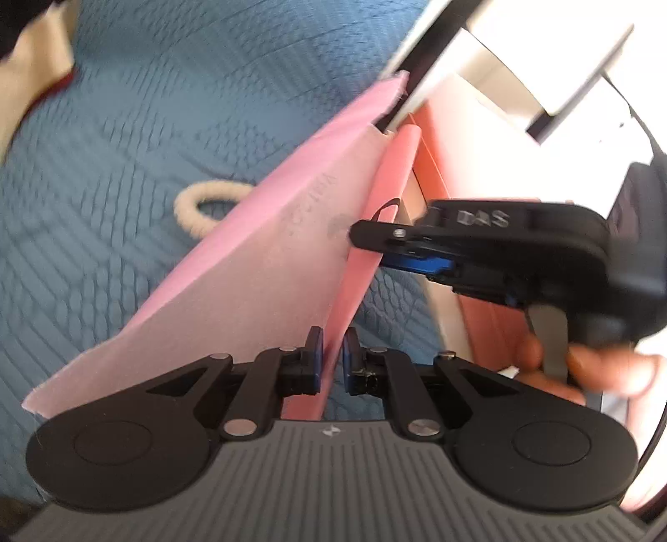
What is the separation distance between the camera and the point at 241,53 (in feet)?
0.842

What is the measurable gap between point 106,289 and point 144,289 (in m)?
0.023

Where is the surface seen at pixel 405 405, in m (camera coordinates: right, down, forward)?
(0.015, 0.034, 0.066)

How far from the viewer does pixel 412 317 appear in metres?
0.246

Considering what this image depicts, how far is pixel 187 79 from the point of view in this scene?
0.231m

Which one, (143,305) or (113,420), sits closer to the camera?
(113,420)

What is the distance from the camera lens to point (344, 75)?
0.310m

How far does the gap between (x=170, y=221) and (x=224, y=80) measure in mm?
178

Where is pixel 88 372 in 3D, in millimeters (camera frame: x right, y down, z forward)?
(-123, 55, 105)

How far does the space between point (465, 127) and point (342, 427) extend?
13.58 inches

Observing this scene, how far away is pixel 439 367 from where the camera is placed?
0.282ft

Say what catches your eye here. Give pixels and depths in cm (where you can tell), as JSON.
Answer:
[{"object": "pink paper bag", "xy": [249, 292]}, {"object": "blue textured bedspread", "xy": [104, 146], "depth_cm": 16.0}]

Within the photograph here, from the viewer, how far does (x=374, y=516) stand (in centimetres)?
3.6

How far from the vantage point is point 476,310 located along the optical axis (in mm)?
283

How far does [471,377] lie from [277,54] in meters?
0.335

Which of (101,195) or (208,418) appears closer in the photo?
(208,418)

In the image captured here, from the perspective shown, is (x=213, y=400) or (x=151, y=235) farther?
(x=151, y=235)

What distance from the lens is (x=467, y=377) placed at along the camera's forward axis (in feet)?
0.266
